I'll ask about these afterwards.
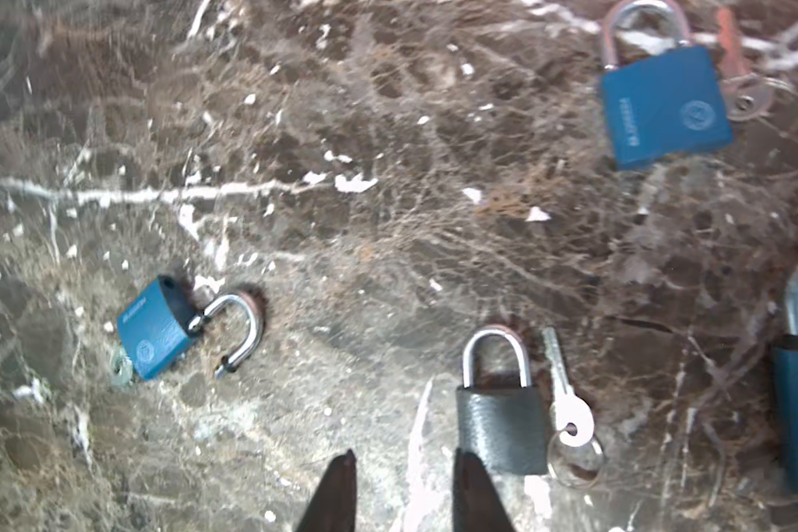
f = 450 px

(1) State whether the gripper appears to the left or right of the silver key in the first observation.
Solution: left
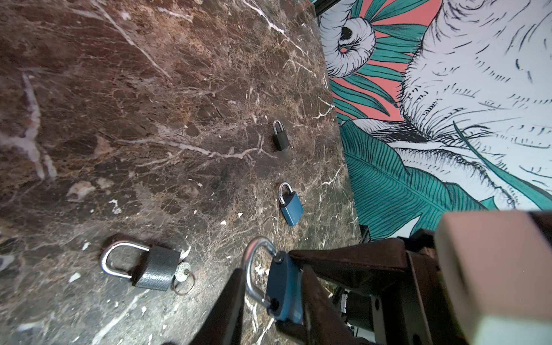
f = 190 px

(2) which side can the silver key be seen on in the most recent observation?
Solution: left
